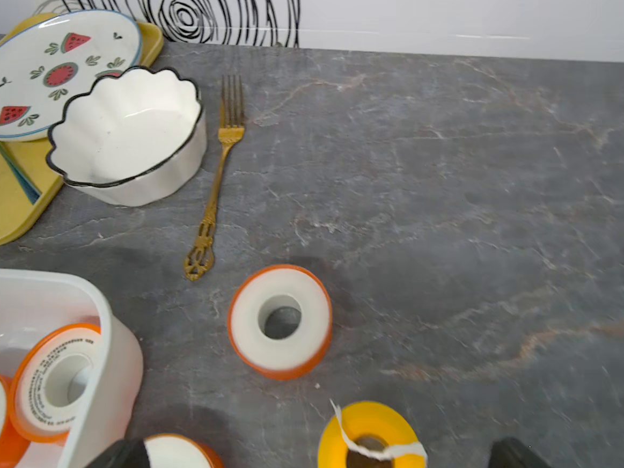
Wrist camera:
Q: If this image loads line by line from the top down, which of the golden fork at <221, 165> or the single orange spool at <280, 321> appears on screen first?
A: the golden fork
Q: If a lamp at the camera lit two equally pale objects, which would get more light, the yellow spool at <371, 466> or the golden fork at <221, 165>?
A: the yellow spool
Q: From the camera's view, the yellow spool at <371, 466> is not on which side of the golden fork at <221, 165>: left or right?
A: left
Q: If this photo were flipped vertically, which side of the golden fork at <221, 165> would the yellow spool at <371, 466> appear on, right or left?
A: right
